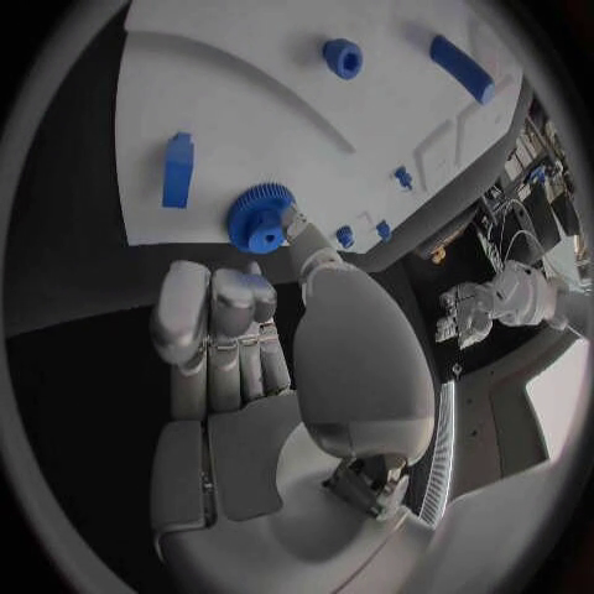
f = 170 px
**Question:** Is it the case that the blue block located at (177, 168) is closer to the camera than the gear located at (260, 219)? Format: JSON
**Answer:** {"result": true}

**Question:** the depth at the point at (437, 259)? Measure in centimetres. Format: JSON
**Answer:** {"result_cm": 151.3}

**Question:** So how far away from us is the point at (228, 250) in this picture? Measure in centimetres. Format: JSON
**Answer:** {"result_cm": 16.3}

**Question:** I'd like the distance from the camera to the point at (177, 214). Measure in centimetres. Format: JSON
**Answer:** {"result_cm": 9.7}

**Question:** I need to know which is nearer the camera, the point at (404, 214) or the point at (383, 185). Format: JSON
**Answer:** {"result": "point at (383, 185)"}

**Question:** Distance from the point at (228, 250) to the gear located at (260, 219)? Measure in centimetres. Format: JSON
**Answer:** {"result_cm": 6.4}

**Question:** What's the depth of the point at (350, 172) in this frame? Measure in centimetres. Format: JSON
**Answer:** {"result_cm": 13.0}

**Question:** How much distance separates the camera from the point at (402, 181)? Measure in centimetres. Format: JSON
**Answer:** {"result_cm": 13.9}

